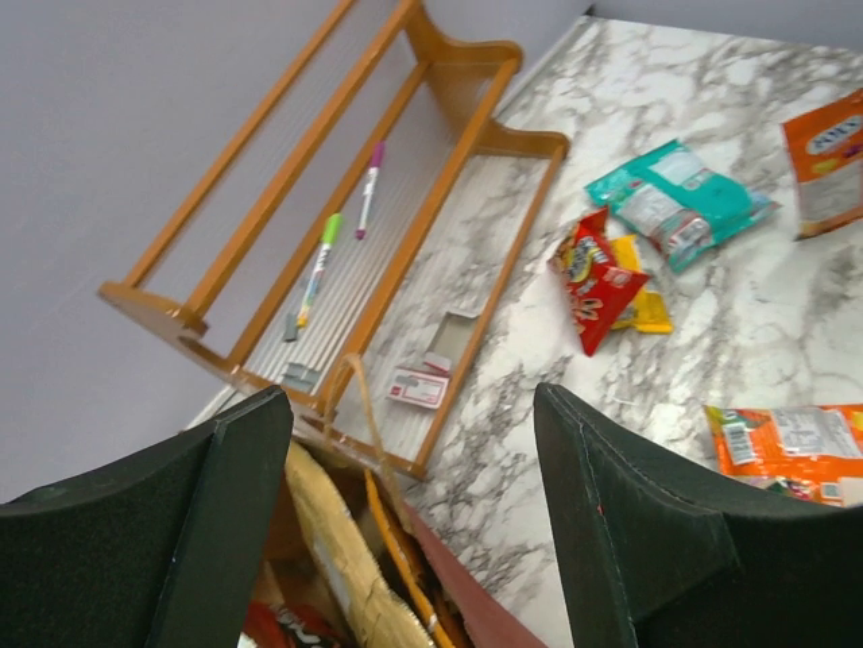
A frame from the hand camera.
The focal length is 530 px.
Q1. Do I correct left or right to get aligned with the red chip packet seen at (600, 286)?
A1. Right

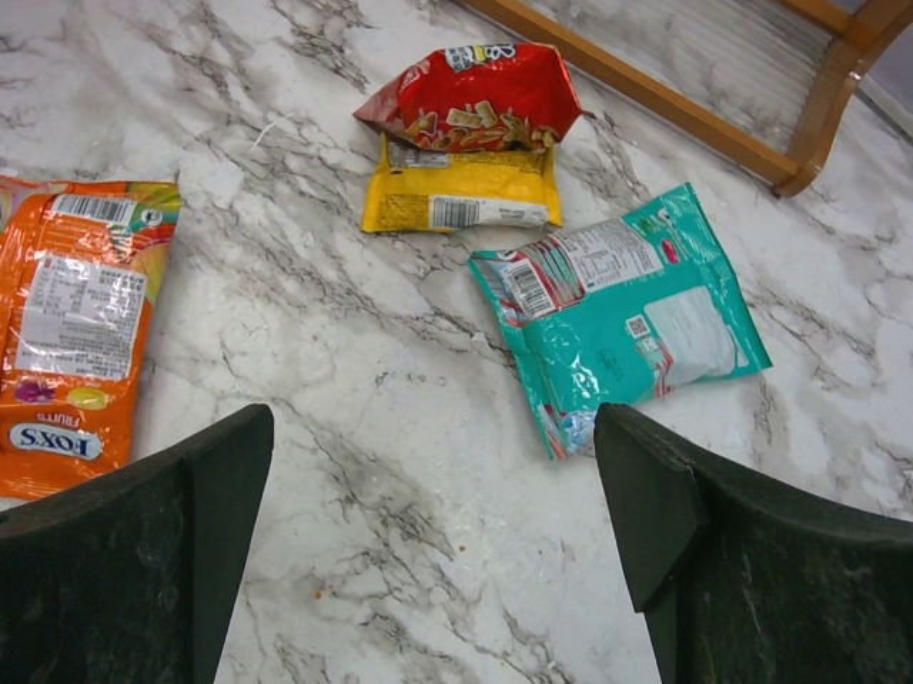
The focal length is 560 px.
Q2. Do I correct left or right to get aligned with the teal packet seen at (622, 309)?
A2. Right

